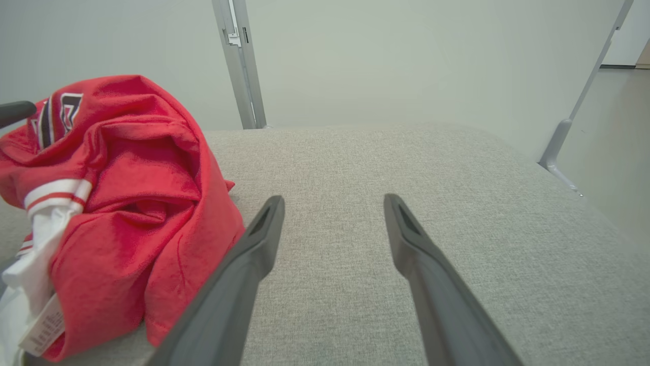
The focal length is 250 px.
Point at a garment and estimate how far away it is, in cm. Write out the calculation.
Location: (131, 204)
Opposite edges: (122, 75), (122, 334)
Apparent size = 334 − 75 = 259 px
Real size ≈ 17.4 cm
Depth = focal length × real size ÷ apparent size = 250 × 17.4 ÷ 259 = 16.8 cm
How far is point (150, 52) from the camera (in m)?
0.628
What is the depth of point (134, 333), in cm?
16.4
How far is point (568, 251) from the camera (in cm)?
21.4
